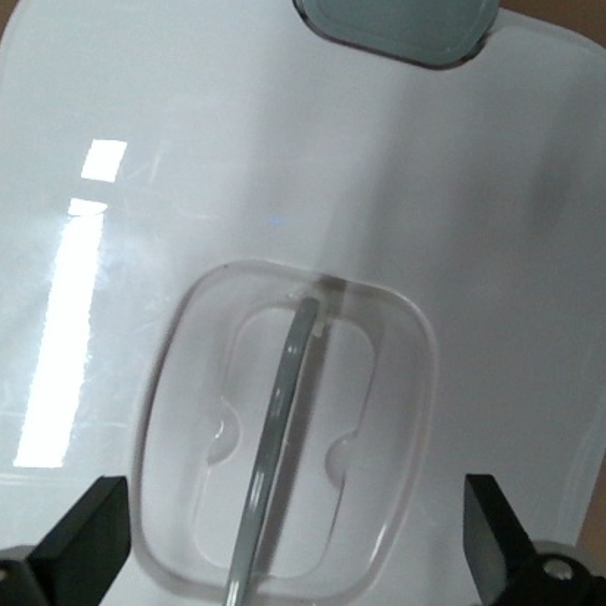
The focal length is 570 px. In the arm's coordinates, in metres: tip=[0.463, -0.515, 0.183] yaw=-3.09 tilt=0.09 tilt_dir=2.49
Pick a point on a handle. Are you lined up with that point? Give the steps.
Handle: pixel (276, 418)
Spot straight below the gripper: (296, 404)
Gap right in the image: about -0.008 m
Gap up in the image: about -0.003 m
Image right, in the arm's axes = (cos(yaw), sin(yaw)) = (cos(-3.09), sin(-3.09)) = (-0.999, -0.052)
Image up, in the arm's axes = (-sin(yaw), cos(yaw)) = (0.052, -0.999)
Move = gap right * image right + gap up * image up = -0.008 * (-0.999, -0.052) + (-0.003) * (0.052, -0.999) = (0.008, 0.003) m
Goal = tip + move = (0.463, -0.515) + (0.008, 0.003) = (0.471, -0.512) m
Length of the move = sqrt(0.008^2 + 0.003^2) = 0.009 m
Lined up (within 0.02 m)? 0.009 < 0.02, so yes
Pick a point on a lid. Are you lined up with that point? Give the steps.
Lid: pixel (152, 133)
Spot straight below the gripper: (296, 404)
Gap right in the image: about -0.051 m
Gap up in the image: about 0.109 m
Image right, in the arm's axes = (cos(yaw), sin(yaw)) = (cos(-3.09), sin(-3.09)) = (-0.999, -0.052)
Image up, in the arm's axes = (-sin(yaw), cos(yaw)) = (0.052, -0.999)
Move = gap right * image right + gap up * image up = -0.051 * (-0.999, -0.052) + 0.109 * (0.052, -0.999) = (0.057, -0.106) m
Goal = tip + move = (0.463, -0.515) + (0.057, -0.106) = (0.520, -0.621) m
Length of the move = sqrt(0.057^2 + (-0.106)^2) = 0.120 m
Lined up (within 0.02 m)? 0.120 >= 0.02, so no
